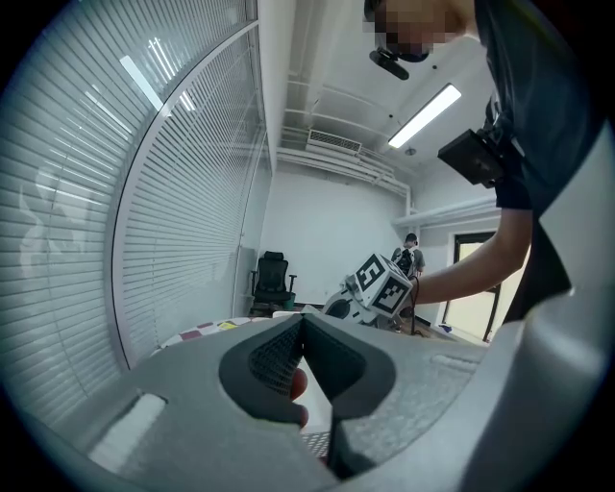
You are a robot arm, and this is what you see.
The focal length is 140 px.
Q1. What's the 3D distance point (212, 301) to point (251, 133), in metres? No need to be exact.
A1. 1.3 meters

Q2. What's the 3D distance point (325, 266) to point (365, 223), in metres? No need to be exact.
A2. 1.3 meters

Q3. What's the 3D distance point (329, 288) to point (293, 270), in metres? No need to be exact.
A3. 0.8 meters

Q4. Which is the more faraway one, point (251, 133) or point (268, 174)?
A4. Point (268, 174)

